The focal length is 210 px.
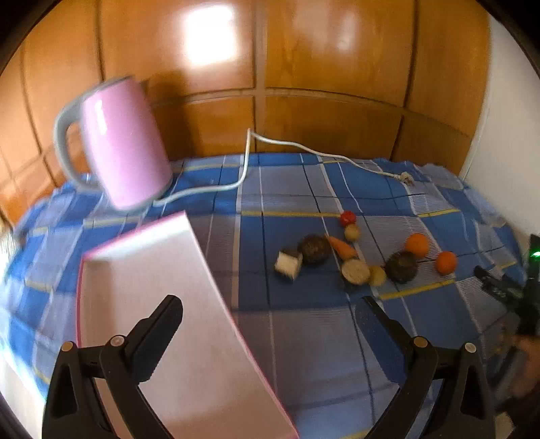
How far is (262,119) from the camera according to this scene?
421 millimetres

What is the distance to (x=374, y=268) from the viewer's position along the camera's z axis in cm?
23.0

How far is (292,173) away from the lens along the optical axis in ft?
1.331

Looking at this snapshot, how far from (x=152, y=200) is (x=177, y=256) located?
149 mm

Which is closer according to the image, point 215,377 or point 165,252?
point 215,377

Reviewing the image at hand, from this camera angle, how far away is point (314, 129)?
0.440 metres

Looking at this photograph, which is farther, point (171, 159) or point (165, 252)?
point (171, 159)

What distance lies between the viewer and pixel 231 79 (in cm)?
34.6

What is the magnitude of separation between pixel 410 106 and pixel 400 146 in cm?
12.6

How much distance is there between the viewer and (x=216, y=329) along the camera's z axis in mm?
192

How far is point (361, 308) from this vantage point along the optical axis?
96 millimetres

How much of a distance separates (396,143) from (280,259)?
50.9cm

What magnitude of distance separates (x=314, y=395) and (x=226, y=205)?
0.289 m

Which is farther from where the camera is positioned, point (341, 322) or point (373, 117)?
point (373, 117)

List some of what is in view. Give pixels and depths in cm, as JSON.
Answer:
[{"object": "small red fruit", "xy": [348, 217], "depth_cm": 29.9}, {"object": "carrot", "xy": [343, 247], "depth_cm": 26.1}, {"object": "pale pink tray", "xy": [180, 349], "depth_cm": 17.4}, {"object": "pink electric kettle", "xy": [125, 141], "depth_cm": 24.7}, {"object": "checked blue cloth", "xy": [287, 189], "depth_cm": 36.7}]

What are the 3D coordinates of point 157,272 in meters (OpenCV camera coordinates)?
(-0.141, 0.049, 0.237)

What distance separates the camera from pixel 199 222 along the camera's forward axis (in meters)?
0.301

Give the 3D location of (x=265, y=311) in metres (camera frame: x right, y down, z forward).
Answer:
(-0.002, 0.082, 0.212)
